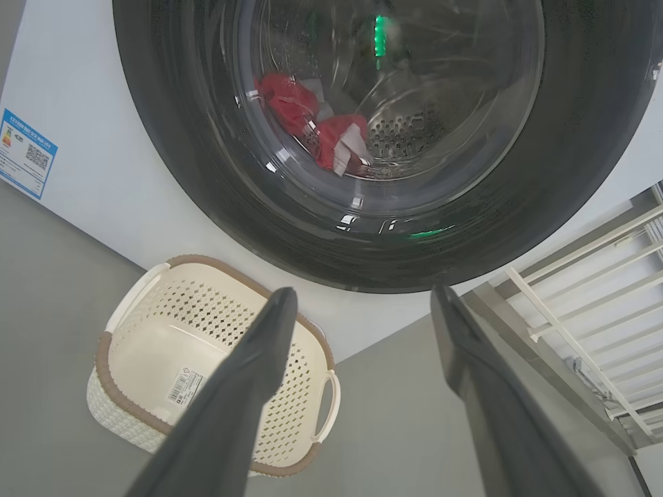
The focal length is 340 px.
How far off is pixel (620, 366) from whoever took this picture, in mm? 1616 mm
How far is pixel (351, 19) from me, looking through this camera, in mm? 383 mm
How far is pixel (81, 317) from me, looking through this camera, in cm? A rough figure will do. 47 cm
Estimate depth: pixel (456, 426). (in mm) 896 mm
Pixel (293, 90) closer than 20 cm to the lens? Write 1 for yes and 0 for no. 0
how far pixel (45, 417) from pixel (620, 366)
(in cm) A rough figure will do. 225 cm
